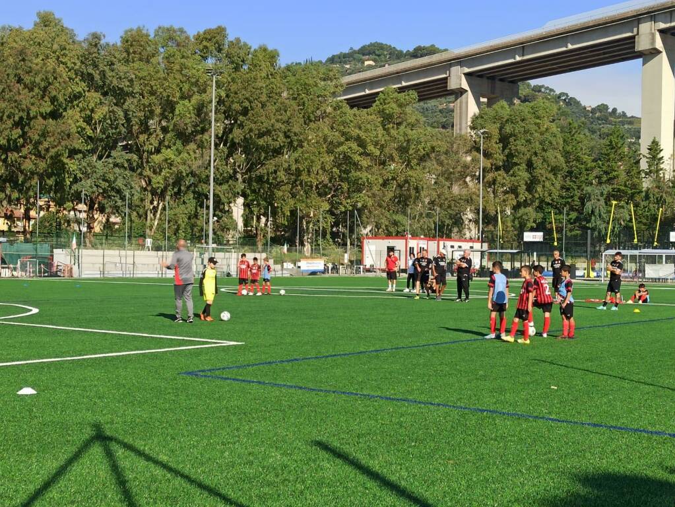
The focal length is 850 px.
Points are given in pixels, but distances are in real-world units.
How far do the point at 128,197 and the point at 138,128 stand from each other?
677 cm

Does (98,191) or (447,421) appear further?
(98,191)

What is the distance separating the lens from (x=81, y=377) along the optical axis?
35.6 feet

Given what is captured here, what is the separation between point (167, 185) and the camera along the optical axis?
239ft

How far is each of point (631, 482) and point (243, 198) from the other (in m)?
72.9

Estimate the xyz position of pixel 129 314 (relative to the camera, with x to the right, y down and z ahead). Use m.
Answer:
(-5.43, 1.60, 22.20)

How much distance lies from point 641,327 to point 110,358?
13.2 meters

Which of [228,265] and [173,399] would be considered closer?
[173,399]

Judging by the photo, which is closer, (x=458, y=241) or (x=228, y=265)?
(x=228, y=265)

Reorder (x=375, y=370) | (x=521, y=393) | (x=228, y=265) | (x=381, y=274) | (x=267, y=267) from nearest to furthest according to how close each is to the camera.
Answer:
(x=521, y=393) → (x=375, y=370) → (x=267, y=267) → (x=228, y=265) → (x=381, y=274)

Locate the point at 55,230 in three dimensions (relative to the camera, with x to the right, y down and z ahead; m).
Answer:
(-23.54, -1.90, 70.81)

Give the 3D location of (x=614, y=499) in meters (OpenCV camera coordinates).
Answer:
(1.91, 1.69, 5.86)

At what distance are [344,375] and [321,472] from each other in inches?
195

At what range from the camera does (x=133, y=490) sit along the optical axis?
5906mm

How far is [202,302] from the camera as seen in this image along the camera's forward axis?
29062 mm

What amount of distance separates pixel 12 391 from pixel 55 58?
59429mm

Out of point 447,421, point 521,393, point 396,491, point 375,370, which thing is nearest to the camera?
point 396,491

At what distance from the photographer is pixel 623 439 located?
766 cm

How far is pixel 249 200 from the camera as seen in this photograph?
7588 centimetres

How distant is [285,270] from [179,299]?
150 ft

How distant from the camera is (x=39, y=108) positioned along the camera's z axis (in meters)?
59.7

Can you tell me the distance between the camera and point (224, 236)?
247 feet

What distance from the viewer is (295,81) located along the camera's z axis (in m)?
77.4
